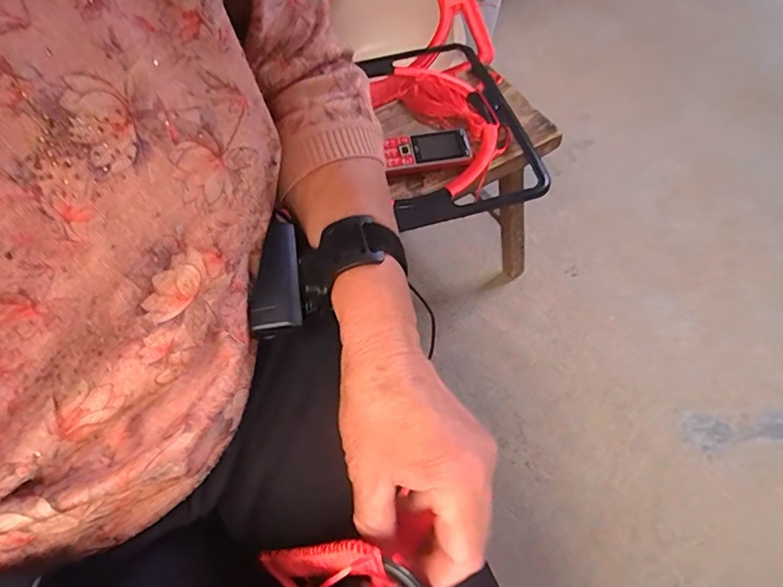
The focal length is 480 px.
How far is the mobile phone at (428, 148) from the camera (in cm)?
63.9
